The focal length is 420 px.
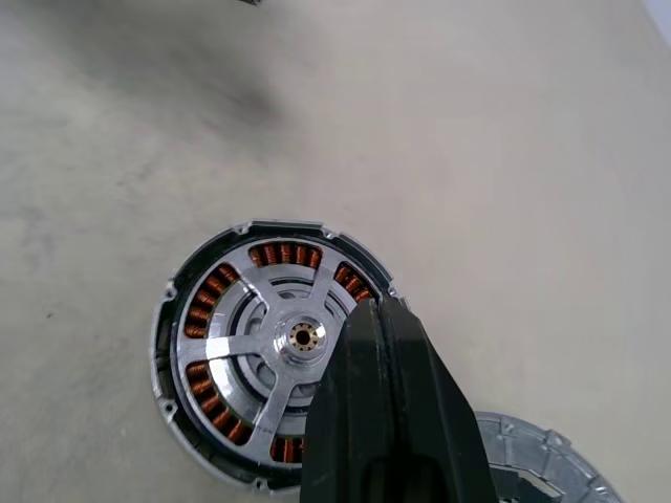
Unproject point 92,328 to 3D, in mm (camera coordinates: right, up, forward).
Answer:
(-76, -25, 130)

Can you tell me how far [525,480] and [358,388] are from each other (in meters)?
0.089

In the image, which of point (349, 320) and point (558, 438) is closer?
point (349, 320)

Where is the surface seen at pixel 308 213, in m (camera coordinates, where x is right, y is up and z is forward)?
(-0.010, 0.015, 0.177)

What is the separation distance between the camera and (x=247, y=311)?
5.32 inches

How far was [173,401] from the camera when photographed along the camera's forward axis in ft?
0.386

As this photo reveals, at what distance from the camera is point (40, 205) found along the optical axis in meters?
0.139

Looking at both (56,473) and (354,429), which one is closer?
(354,429)

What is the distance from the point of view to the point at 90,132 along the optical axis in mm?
155

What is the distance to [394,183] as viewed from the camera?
0.666 feet

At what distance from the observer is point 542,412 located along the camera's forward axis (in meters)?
0.176

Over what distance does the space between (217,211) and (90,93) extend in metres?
0.068

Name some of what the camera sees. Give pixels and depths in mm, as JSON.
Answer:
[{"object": "spoked rotor", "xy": [275, 341], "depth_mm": 127}, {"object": "lid", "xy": [529, 460], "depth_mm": 121}]

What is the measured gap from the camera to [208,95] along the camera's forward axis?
0.180m

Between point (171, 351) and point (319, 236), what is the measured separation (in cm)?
5.8

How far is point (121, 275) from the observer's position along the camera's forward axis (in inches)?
5.49

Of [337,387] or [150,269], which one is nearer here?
[337,387]

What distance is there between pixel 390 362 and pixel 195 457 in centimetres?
7.6
